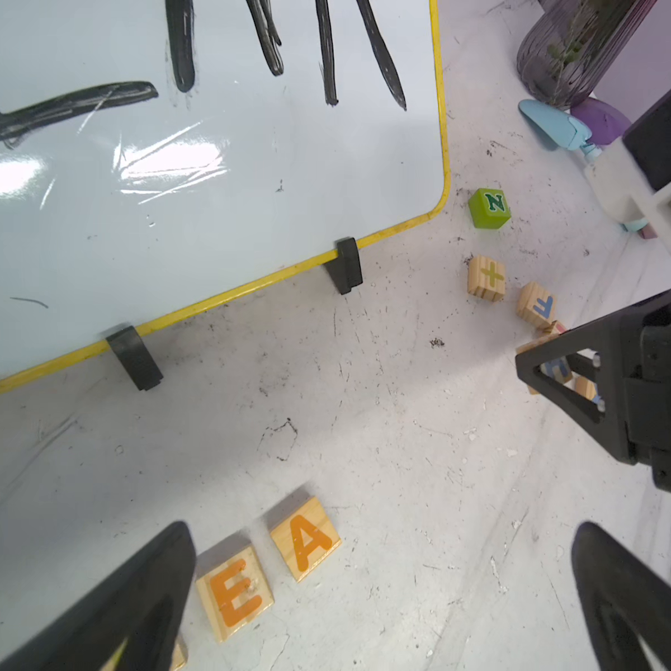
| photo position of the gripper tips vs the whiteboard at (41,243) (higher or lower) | lower |
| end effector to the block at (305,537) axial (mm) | 77 |
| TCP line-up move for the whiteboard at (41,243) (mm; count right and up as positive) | (-159, 44) |
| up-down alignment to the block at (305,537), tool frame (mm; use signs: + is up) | -103 |
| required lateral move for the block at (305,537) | left |
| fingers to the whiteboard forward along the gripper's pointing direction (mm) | 109 |
